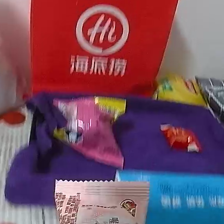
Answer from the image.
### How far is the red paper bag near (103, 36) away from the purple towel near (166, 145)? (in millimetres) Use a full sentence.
The estimated distance from the purple towel near (166, 145) to the red paper bag near (103, 36) is 206 mm.

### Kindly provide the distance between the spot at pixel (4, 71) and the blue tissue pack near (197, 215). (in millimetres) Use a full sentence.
A string stretched from the spot at pixel (4, 71) to the blue tissue pack near (197, 215) would measure 348 mm.

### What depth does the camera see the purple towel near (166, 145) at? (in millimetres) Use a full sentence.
The estimated depth of the purple towel near (166, 145) from the camera is 388 mm.

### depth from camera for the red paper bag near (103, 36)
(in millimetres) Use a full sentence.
The range from the camera to the red paper bag near (103, 36) is 383 mm.

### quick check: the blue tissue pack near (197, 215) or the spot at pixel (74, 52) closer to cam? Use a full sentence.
Comparing the blue tissue pack near (197, 215) with the spot at pixel (74, 52), the nearer to the camera is the blue tissue pack near (197, 215).

